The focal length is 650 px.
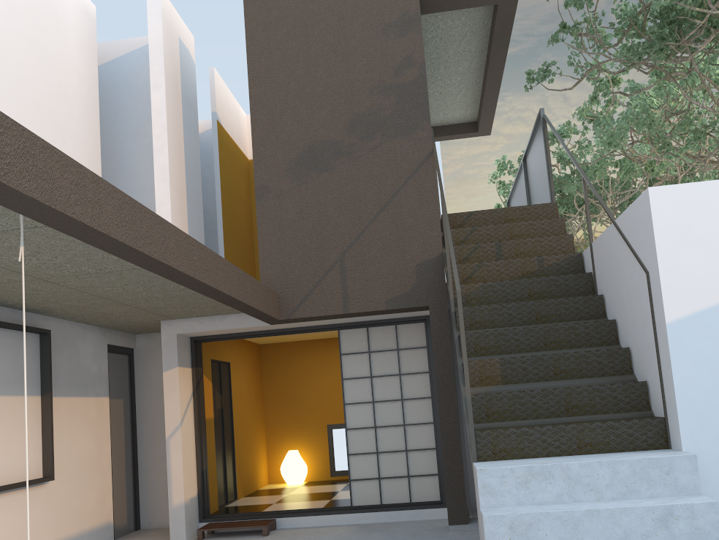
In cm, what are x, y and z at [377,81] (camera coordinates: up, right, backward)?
(181, 17, -644)

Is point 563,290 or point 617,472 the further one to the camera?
point 563,290

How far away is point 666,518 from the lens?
10.2ft

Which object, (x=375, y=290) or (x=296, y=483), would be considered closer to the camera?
(x=375, y=290)

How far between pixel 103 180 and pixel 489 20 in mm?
5578

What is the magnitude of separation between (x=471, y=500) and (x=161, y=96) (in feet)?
17.1

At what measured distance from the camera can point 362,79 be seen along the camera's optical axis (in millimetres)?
6460

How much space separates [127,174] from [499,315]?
5.02 metres

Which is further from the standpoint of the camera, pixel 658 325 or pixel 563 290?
pixel 563 290

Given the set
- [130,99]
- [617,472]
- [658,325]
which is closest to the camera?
[617,472]

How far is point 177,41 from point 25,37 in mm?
1877

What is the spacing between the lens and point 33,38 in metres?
6.18

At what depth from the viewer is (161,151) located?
691 cm

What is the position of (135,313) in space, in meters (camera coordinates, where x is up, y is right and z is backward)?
(-0.41, -2.08, -5.99)

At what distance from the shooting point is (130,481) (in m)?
6.93

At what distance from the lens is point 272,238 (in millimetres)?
6254

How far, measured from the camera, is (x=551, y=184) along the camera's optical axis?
6485 millimetres

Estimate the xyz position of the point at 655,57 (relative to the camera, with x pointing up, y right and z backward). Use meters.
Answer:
(1.89, 2.64, -5.96)

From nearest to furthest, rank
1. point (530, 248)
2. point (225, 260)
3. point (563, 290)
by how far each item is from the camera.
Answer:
point (225, 260) → point (563, 290) → point (530, 248)

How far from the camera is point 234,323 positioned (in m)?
6.46

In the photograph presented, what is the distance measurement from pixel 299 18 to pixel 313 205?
6.25 feet

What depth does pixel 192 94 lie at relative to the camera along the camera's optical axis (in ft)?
26.0

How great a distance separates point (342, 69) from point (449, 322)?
267cm
